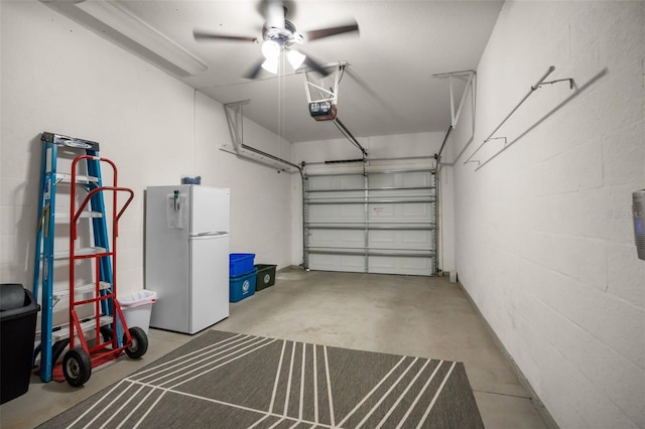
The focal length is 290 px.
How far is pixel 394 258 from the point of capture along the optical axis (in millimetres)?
6219

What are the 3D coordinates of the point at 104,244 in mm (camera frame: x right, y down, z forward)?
(-1951, 266, 2580)

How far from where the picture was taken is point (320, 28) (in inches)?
104

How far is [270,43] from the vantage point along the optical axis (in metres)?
2.45

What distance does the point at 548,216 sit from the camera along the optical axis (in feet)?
5.31

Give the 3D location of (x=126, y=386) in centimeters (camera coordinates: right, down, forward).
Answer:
(-139, 121, 204)

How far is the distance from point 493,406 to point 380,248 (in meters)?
4.53

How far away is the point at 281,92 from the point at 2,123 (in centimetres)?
289

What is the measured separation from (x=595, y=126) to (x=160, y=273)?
3.59 metres

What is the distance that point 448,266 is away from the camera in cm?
594

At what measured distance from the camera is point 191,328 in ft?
9.60

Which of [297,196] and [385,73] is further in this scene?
[297,196]

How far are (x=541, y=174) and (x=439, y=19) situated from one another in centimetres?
175

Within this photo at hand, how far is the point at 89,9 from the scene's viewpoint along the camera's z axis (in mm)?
2328

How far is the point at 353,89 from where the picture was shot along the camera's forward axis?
13.2ft

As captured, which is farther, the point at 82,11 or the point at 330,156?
the point at 330,156

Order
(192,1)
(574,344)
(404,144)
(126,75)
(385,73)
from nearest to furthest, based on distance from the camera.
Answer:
(574,344) → (192,1) → (126,75) → (385,73) → (404,144)

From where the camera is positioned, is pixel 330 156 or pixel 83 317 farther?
pixel 330 156

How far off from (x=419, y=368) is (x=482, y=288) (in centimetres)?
149

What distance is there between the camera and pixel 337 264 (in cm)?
660

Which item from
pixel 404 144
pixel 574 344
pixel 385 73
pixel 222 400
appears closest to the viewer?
pixel 574 344

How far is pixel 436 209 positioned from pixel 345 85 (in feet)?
11.1

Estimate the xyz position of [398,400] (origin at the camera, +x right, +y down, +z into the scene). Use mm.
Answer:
(496, 1213, 1883)
